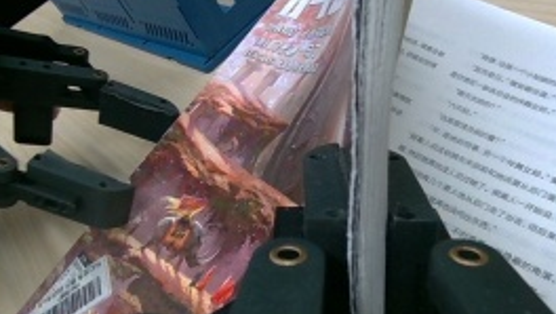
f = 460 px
Which would the camera see as farther away: the spot at <28, 97> or the spot at <434, 178>?
A. the spot at <434, 178> B. the spot at <28, 97>
Answer: B
How far does the spot at <11, 304> sit from the spot at <129, 209>?
A. 0.091m B. 0.220m C. 0.141m D. 0.059m
Answer: A
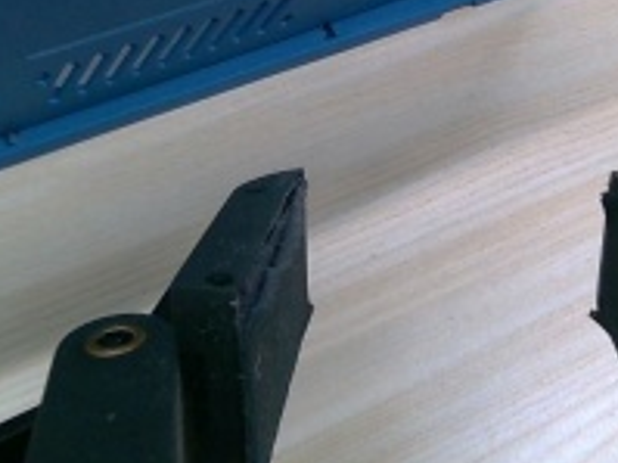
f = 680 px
How far does the spot at <318, 243> sit from the spot at <352, 371>?
A. 0.033m B. 0.058m C. 0.010m D. 0.018m
Answer: A
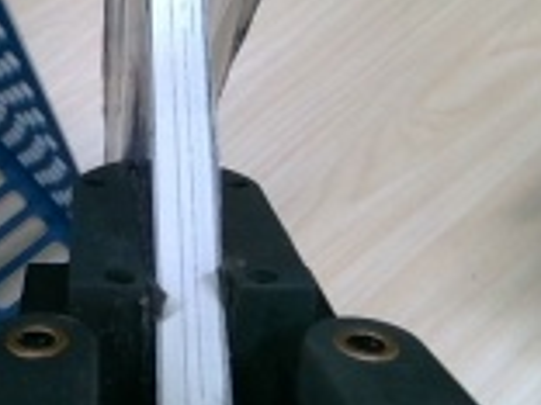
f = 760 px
How far does the spot at <324, 351> sit from the spot at <407, 174>?
A. 0.477m B. 0.943m
Answer: A
